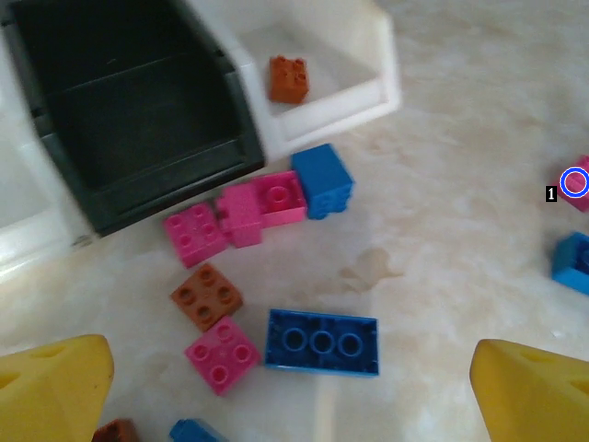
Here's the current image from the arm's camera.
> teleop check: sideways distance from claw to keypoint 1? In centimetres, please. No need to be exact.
22 to the right
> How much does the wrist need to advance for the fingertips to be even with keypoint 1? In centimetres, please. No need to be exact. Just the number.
19
